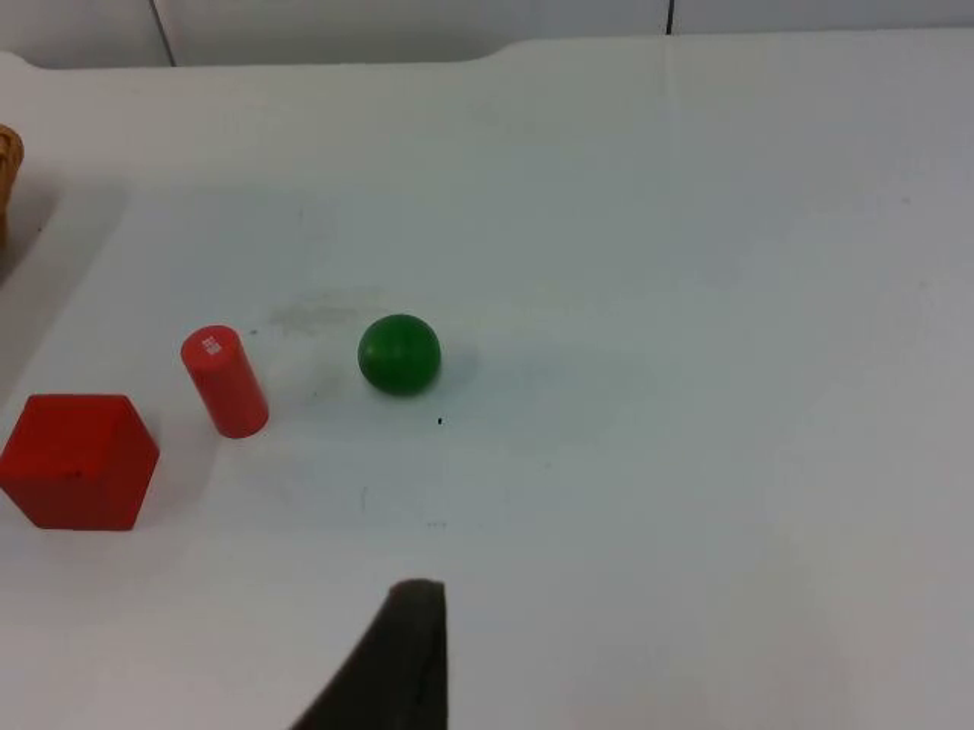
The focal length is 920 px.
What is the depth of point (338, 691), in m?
0.087
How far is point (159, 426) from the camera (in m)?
0.502
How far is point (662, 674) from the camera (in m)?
0.395
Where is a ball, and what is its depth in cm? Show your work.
Pixel: (399, 355)
Opposite edges: (358, 355), (440, 355)
Size in pixels = 440 - 358 = 82 px
True size: about 4.3 cm
Distance = focal length * true size / size in pixels = 920 * 4.3 / 82 = 48.2 cm
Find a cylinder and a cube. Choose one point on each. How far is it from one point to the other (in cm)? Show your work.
Cylinder: at (225, 382), depth: about 45.9 cm
Cube: at (76, 461), depth: about 42.8 cm
Gap in the image plane: about 6.9 cm
Depth gap = 45.9 - 42.8 = 3.1 cm
Distance = sqrt(gap in the image plane^2 + depth gap^2) = sqrt(6.9^2 + 3.1^2) = 7.6 cm
